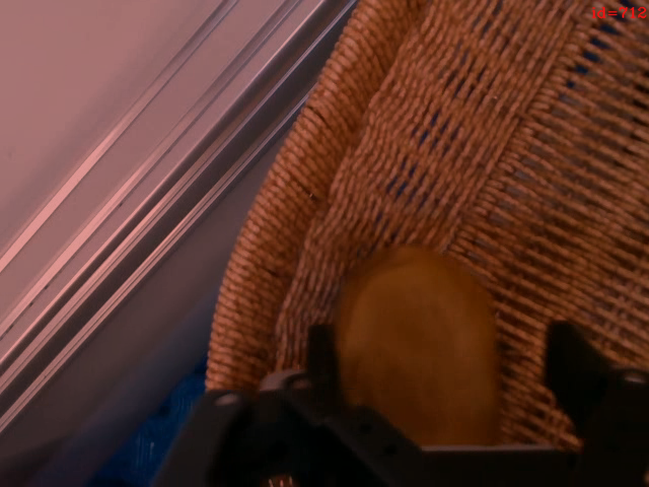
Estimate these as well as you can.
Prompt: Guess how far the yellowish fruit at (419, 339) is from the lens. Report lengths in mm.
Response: Approx. 184 millimetres.

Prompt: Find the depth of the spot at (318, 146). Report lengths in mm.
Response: Approx. 191 millimetres.

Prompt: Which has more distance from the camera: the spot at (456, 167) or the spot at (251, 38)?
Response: The spot at (251, 38).

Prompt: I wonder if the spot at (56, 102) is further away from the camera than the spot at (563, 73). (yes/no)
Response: Yes.

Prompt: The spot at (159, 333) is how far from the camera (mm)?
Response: Approx. 324 millimetres.

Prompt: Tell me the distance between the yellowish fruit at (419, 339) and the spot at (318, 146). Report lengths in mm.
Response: Approx. 67 millimetres.

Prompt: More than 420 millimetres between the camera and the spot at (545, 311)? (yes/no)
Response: No.

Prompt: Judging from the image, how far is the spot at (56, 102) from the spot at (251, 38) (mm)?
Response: Approx. 118 millimetres.

